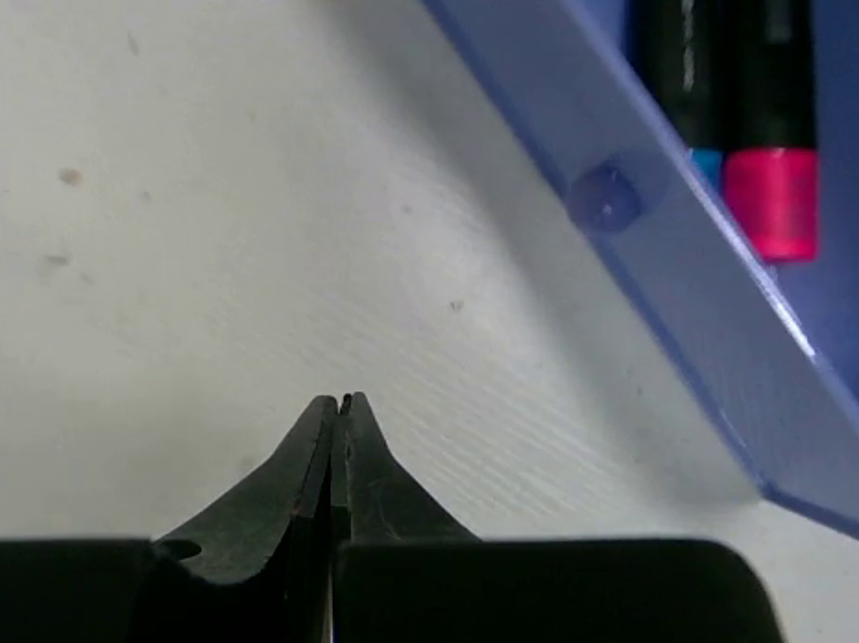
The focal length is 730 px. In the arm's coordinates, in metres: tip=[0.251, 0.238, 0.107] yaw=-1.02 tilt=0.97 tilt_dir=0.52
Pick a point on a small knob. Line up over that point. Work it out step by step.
Small knob: pixel (604, 200)
Spot straight below the gripper: (344, 402)
Offset right in the image ≈ 0.070 m
Offset up in the image ≈ 0.053 m
Image right, in the arm's axes = (cos(yaw), sin(yaw)) = (cos(-1.02), sin(-1.02)) = (0.523, -0.852)
Image up, in the arm's axes = (-sin(yaw), cos(yaw)) = (0.852, 0.523)
Move = offset right × image right + offset up × image up = 0.070 × (0.523, -0.852) + 0.053 × (0.852, 0.523) = (0.082, -0.032) m
Goal = tip + move = (0.251, 0.238) + (0.082, -0.032) = (0.333, 0.206) m
Distance to move = √(0.082² + (-0.032)²) = 0.088 m
Lined up before the move (within 0.02 m)? 0.088 ≥ 0.02, so no
